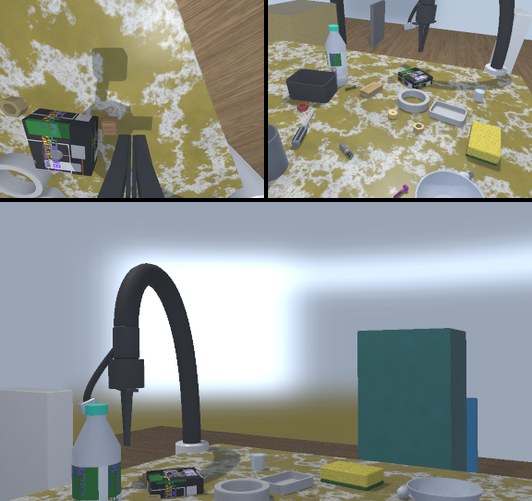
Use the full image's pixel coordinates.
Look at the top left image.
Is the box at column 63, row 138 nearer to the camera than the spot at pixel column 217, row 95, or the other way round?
box at column 63, row 138
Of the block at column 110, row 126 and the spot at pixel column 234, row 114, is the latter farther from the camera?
yes
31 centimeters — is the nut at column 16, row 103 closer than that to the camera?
yes
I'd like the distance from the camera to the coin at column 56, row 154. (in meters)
0.162
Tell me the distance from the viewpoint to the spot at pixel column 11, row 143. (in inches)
8.0
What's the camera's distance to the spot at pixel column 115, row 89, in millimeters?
156
